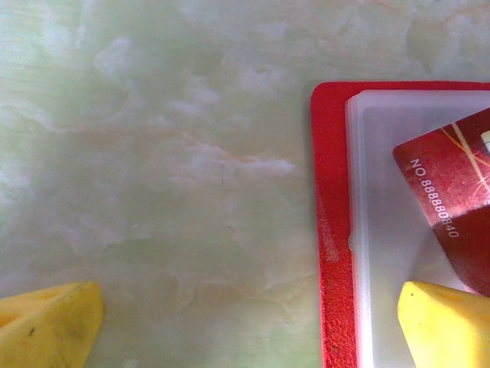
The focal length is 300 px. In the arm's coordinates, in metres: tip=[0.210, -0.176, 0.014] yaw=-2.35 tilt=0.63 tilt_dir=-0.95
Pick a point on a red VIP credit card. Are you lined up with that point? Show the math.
Red VIP credit card: pixel (445, 164)
Where the gripper would land if lowered straight down: (247, 275)
Gap right in the image ~ 0.058 m
Gap up in the image ~ 0.036 m
Image right, in the arm's axes = (cos(yaw), sin(yaw)) = (cos(-2.35), sin(-2.35)) = (-0.703, -0.711)
Image up, in the arm's axes = (-sin(yaw), cos(yaw)) = (0.711, -0.703)
Move = gap right * image right + gap up * image up = 0.058 * (-0.703, -0.711) + 0.036 * (0.711, -0.703) = (-0.015, -0.067) m
Target = tip + move = (0.210, -0.176) + (-0.015, -0.067) = (0.195, -0.243) m
Length of the move = sqrt((-0.015)**2 + (-0.067)**2) = 0.069 m
Lined up (within 0.02 m)? 0.069 >= 0.02, so no
